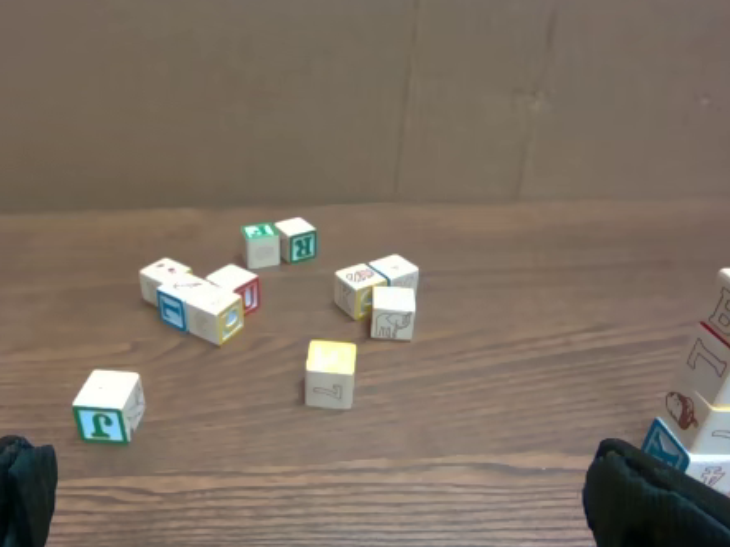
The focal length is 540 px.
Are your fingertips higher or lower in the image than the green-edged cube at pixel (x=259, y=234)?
The fingertips are lower in the image.
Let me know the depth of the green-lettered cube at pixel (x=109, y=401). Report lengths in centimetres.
In this image, the depth of the green-lettered cube at pixel (x=109, y=401) is roughly 30.1 centimeters.
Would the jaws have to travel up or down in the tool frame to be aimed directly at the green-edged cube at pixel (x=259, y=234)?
For pointing at the green-edged cube at pixel (x=259, y=234), the required vertical shift in the end effector's frame is down.
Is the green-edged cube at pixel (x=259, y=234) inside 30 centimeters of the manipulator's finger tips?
No
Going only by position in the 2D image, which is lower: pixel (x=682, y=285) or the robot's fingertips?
In the 2D image, the robot's fingertips appear lower than pixel (x=682, y=285).
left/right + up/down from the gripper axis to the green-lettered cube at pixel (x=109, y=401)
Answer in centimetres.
In the tool frame, pointing the fingers straight at the green-lettered cube at pixel (x=109, y=401) calls for a shift of 10.7 centimeters to the left and 12.1 centimeters down.
